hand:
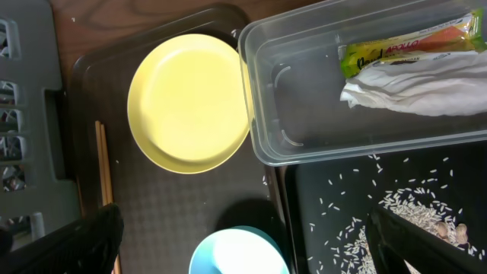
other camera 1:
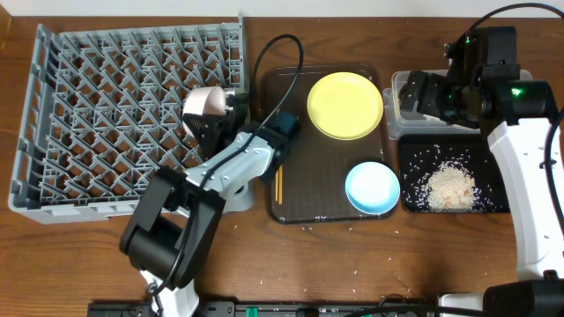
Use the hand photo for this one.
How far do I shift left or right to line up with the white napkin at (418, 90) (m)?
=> 0.184 to the right
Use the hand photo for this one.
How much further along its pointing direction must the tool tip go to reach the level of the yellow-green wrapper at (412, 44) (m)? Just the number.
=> 0.204
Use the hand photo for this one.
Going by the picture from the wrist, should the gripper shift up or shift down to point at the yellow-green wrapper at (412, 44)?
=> up
